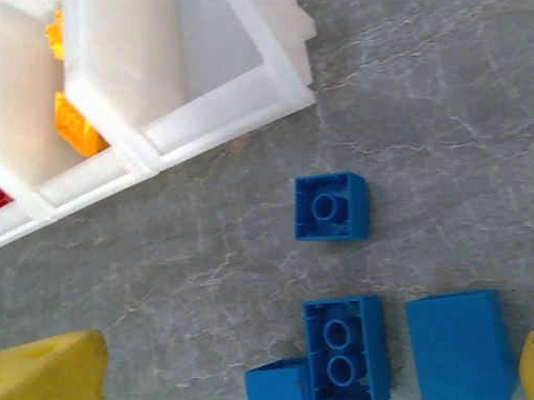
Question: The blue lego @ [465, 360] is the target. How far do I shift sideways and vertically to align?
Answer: Right 0.055 meters; down 0.048 meters

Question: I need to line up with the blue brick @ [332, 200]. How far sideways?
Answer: Right 0.009 meters

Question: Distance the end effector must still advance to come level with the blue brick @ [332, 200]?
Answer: Roughly 0.117 meters

